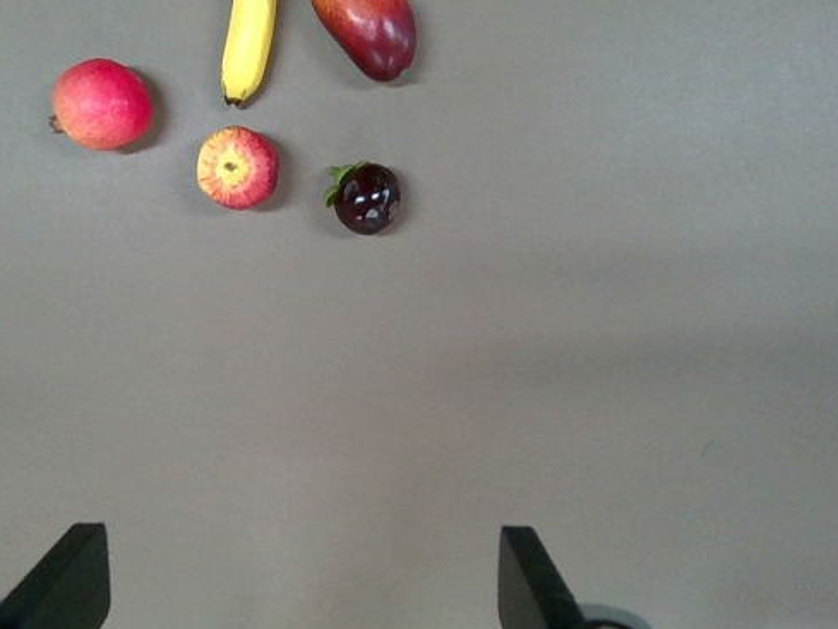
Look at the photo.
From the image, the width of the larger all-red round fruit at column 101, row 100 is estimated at 7.8cm.
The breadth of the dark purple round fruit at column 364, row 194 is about 6.6cm.
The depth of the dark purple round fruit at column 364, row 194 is 55.8cm.
